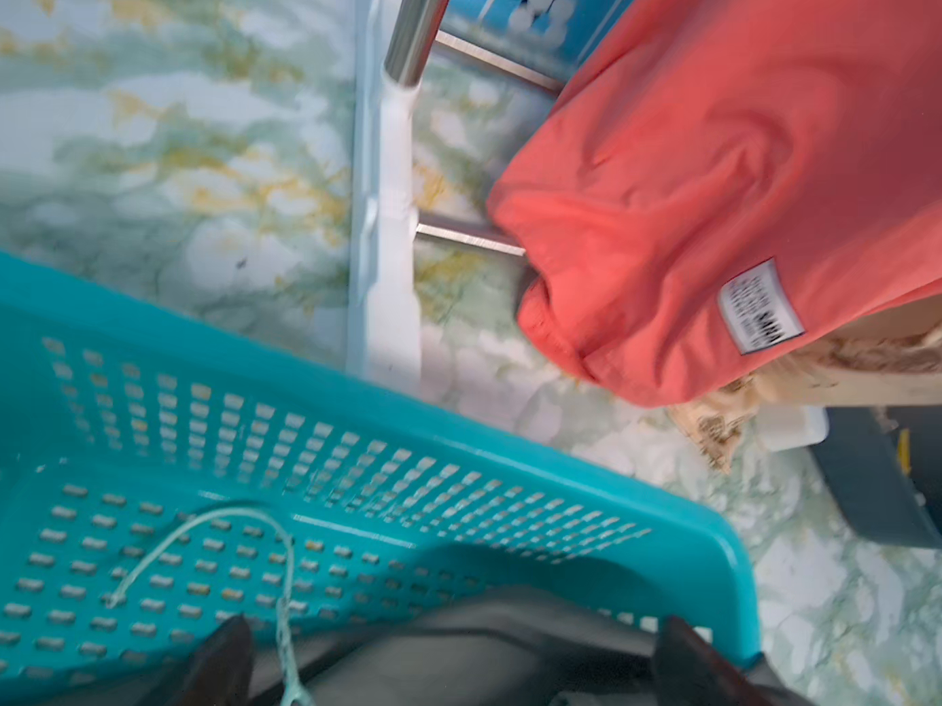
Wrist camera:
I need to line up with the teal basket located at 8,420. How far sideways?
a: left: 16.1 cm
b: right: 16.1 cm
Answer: a
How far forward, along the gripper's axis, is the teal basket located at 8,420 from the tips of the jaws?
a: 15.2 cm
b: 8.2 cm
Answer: b
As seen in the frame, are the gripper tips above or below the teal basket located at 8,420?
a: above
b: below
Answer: b
